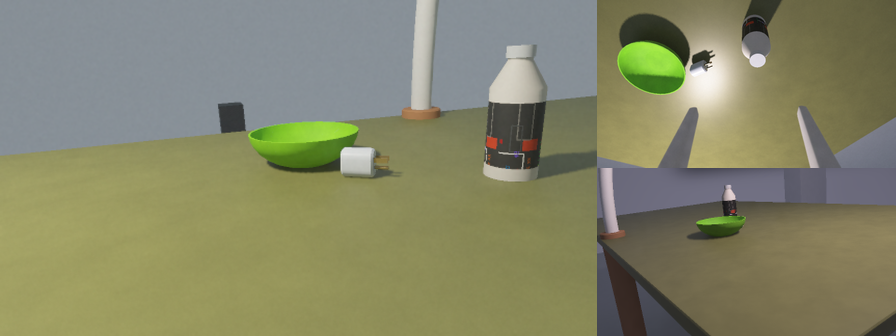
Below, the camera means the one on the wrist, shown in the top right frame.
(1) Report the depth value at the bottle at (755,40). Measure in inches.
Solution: Roughly 14.7in.
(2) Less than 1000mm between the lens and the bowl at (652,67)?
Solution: Yes.
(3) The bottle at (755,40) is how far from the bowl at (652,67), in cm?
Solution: They're about 33.5cm apart.
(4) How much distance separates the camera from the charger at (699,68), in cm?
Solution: Its depth is about 51.2cm.
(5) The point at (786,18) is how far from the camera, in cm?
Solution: 46.6cm or so.
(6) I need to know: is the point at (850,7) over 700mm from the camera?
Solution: No.
